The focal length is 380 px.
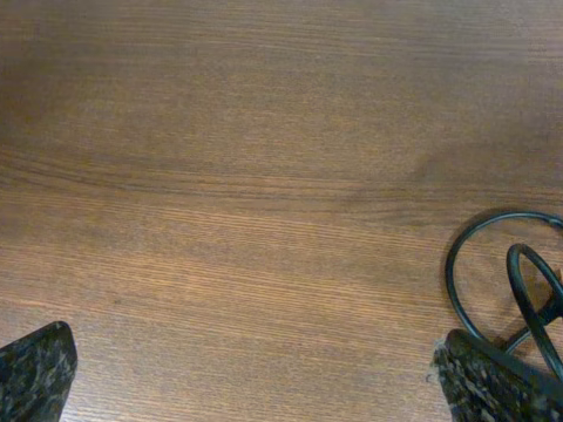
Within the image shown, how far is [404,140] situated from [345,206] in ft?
0.275

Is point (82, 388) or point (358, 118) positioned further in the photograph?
point (358, 118)

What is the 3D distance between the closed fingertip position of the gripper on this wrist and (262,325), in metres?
0.206

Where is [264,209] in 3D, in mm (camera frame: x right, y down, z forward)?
(-15, -2, 327)

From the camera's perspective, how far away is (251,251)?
0.314 meters

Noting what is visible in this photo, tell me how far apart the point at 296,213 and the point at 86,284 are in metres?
0.186

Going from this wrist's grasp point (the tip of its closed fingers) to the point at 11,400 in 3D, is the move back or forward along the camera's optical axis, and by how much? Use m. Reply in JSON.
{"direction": "back", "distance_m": 0.026}

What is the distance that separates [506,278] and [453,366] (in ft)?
0.785

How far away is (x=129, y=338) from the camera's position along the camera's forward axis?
0.294 m

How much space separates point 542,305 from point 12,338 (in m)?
0.415

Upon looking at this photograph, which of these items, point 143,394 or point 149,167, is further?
point 149,167

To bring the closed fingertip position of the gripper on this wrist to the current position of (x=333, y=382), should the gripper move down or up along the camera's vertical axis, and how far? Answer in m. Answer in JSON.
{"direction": "down", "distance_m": 0.091}

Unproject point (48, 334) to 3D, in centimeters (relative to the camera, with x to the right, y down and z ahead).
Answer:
(-5.1, 2.7, 8.1)

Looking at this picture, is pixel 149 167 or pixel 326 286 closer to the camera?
pixel 326 286

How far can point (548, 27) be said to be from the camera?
37.9 centimetres

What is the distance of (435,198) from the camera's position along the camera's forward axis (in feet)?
1.058

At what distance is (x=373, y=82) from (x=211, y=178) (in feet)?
0.589

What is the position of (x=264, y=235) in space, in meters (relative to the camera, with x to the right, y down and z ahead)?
(-0.015, 0.020, 0.319)

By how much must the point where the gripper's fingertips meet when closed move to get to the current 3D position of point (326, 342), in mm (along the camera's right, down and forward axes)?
(38, 65, 191)

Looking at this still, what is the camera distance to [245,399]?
275mm

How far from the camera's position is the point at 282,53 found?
0.386m

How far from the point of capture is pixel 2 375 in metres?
0.066

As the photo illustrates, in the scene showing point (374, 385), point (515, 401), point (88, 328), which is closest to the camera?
point (515, 401)

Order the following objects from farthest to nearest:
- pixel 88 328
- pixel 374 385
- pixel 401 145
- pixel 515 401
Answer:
pixel 401 145
pixel 88 328
pixel 374 385
pixel 515 401

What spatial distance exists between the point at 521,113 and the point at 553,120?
26mm

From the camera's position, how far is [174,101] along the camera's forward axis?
373 millimetres

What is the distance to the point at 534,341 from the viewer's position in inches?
11.00
